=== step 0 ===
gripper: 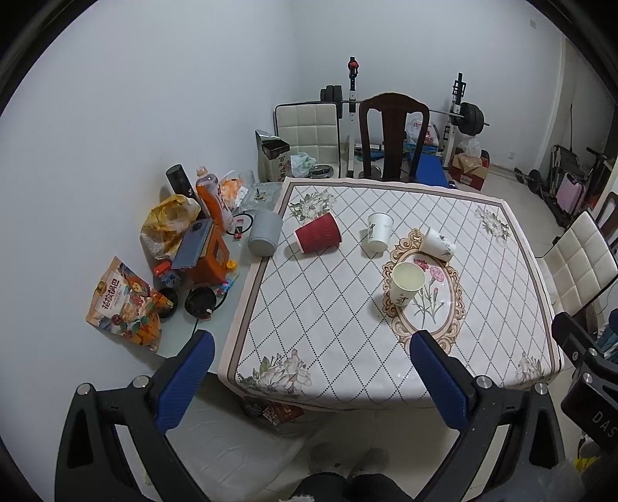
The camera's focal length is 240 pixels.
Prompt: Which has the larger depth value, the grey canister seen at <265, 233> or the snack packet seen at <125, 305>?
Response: the grey canister

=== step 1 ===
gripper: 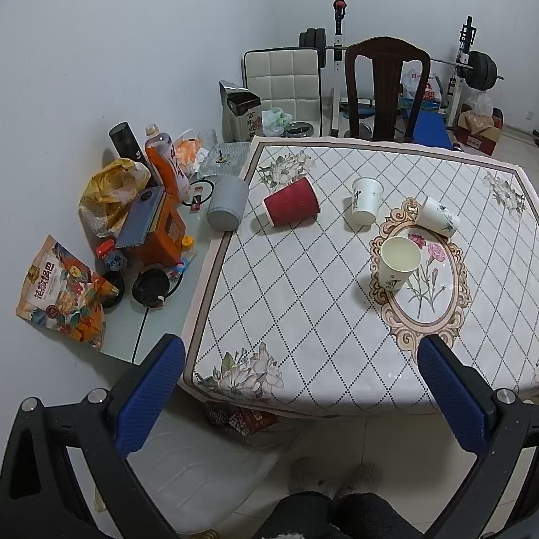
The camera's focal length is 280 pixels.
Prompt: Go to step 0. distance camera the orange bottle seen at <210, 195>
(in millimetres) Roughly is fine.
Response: 610 mm

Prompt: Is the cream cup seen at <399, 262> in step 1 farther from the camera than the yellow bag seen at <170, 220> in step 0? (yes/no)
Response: no

